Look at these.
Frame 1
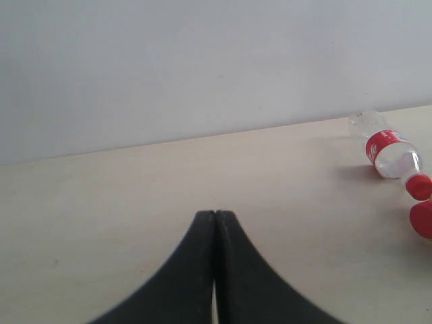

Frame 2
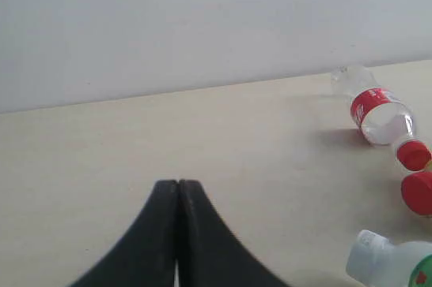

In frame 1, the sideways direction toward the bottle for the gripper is right.
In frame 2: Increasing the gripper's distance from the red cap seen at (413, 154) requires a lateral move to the left.
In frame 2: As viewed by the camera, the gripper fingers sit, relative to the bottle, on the left.
